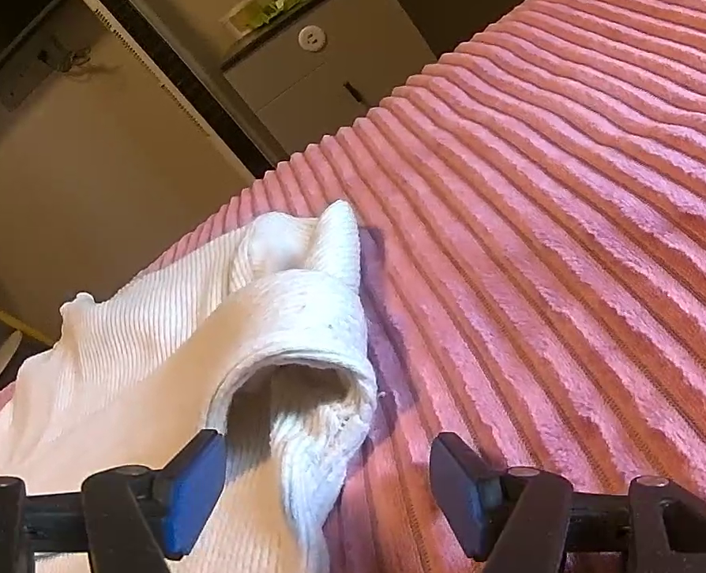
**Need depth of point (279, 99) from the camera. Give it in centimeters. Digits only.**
123.9

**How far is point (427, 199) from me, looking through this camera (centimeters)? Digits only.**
27.1

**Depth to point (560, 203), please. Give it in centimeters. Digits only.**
20.4

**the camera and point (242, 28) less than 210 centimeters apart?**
Yep

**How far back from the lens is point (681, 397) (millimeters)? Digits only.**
130

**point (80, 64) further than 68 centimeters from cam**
Yep

